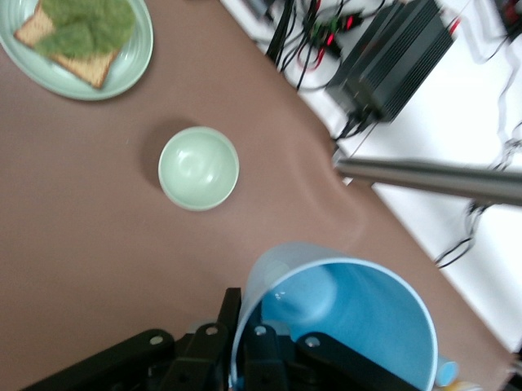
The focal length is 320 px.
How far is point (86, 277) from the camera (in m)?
0.526
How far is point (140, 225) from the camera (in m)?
0.551
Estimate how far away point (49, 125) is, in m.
0.471
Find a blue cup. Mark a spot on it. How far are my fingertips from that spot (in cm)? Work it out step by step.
Where the fingertips would meet: pixel (243, 318), depth ≈ 16.4 cm
Blue cup: pixel (311, 288), depth ≈ 19.9 cm
Forward = object depth − fingertip depth = 19.9 − 16.4 = 3.5 cm
Right of the fingertips ≈ 4.0 cm
Down from the fingertips ≈ -0.6 cm
Distance = √(forward² + right² + down²) = √(3.5² + 4.0² + (-0.6)²) = 5.3 cm
